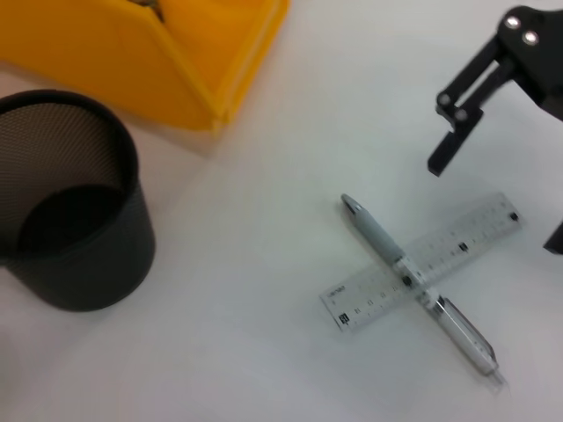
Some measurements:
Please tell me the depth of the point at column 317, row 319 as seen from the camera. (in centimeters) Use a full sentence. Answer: The range from the camera to the point at column 317, row 319 is 32.8 centimetres.
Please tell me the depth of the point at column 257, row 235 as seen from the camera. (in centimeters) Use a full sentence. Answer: The range from the camera to the point at column 257, row 235 is 34.5 centimetres.
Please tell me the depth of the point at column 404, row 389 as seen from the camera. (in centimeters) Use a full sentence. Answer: The range from the camera to the point at column 404, row 389 is 31.7 centimetres.
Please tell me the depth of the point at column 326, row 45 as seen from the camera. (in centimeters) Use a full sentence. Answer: The range from the camera to the point at column 326, row 45 is 41.3 centimetres.
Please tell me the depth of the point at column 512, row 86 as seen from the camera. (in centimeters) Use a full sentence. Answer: The range from the camera to the point at column 512, row 86 is 41.6 centimetres.
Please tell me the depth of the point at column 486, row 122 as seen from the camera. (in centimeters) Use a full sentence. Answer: The range from the camera to the point at column 486, row 122 is 40.0 centimetres.
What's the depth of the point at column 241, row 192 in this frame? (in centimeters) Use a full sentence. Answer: From where the picture was taken, the point at column 241, row 192 is about 35.6 centimetres away.
